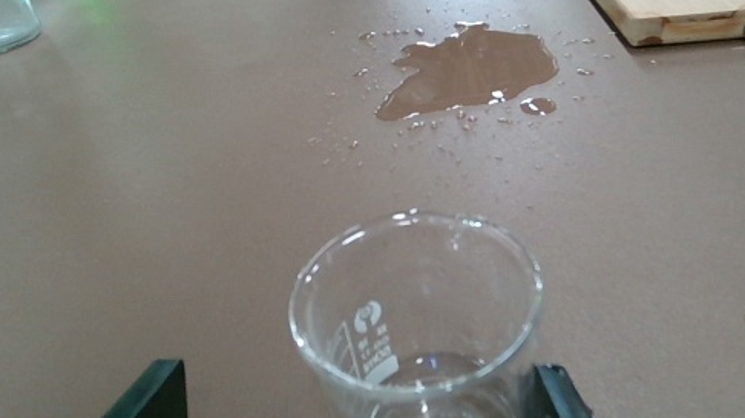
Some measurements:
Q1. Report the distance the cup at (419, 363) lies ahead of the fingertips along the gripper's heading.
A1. about 1.3 cm

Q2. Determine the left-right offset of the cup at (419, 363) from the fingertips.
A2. right by 1.5 cm

